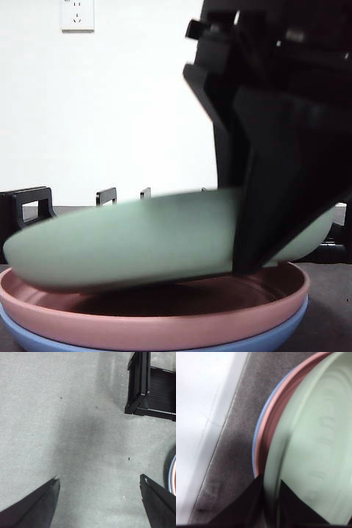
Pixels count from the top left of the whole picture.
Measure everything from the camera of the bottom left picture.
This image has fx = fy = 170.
Along the direction of approach, how far does the rack at (171,388) lie ahead of the tips, in meters?
Answer: 0.296m
does the gripper need to shift right to line up with the rack at (171,388)
Write 1 for yes and 0 for no.
Answer: 1
